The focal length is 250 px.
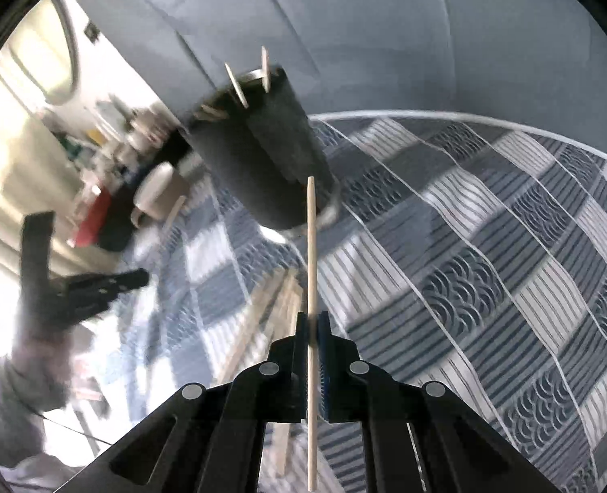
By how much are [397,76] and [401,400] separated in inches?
14.61

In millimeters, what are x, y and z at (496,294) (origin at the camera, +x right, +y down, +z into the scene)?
(174, 40, 171)

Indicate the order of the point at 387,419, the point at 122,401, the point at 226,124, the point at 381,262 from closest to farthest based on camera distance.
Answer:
the point at 387,419
the point at 226,124
the point at 381,262
the point at 122,401

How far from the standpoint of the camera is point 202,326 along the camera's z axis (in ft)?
0.903

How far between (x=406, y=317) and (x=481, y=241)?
10.9cm

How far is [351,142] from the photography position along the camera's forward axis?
33.6 centimetres

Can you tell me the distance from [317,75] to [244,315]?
35.5 cm

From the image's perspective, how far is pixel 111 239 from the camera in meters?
0.432

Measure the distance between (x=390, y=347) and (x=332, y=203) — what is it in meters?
0.167

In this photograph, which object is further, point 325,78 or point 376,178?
point 325,78

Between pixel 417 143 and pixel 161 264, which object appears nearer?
pixel 417 143

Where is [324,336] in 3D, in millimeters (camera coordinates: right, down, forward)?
(9, 38, 101)

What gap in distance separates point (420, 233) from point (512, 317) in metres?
0.125

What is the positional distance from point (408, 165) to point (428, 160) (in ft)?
0.091

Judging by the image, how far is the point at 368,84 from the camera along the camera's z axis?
0.993 ft

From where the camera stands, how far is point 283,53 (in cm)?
29.1

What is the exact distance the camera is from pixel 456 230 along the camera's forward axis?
215mm

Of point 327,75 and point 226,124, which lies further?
point 327,75

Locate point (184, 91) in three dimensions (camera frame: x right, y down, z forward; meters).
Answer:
(-0.253, -0.335, 0.410)

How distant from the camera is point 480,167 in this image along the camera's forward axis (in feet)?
0.775

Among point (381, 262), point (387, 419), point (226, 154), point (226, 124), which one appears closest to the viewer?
point (387, 419)

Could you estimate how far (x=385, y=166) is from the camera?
29.1cm

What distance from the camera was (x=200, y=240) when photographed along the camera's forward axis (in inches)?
14.00
